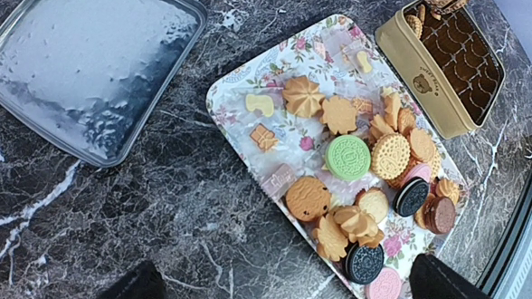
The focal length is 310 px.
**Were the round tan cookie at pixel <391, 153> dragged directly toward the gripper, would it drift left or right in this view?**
left

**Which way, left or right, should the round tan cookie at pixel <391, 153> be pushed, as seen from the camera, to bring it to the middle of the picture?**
left

